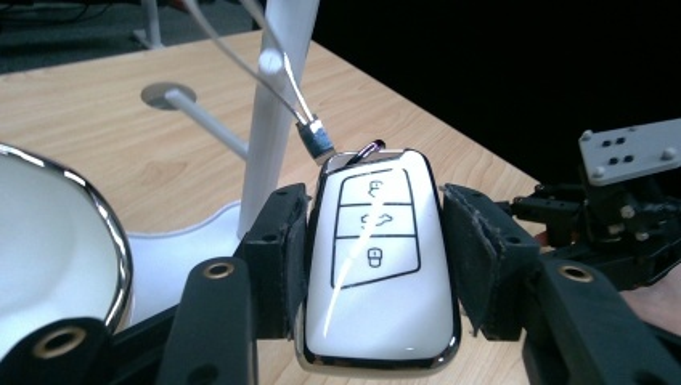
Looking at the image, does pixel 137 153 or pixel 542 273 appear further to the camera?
pixel 137 153

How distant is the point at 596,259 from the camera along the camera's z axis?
22.1 cm

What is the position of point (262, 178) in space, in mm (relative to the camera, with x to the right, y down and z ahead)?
(-44, -8, 195)

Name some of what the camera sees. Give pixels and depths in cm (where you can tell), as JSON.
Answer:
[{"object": "key fob", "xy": [378, 257], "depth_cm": 8.6}, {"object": "thin cord", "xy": [278, 93]}]

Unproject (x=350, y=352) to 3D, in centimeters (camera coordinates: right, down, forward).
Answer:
(0.2, 3.4, 7.4)

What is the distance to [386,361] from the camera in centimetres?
7.3

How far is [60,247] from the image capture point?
0.17 meters

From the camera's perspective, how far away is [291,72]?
14.3 cm

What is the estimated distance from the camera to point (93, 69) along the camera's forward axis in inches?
13.17

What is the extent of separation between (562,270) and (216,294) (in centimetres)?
6.4

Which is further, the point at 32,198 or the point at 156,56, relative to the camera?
the point at 156,56

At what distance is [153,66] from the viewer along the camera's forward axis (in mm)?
365

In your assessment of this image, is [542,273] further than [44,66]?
No

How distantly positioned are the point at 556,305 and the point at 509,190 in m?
0.35

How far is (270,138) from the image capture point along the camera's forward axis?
17.5 cm

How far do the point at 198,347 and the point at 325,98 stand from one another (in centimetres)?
38.4

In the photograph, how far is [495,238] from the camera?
0.240 ft

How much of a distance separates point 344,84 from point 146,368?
42.4 centimetres
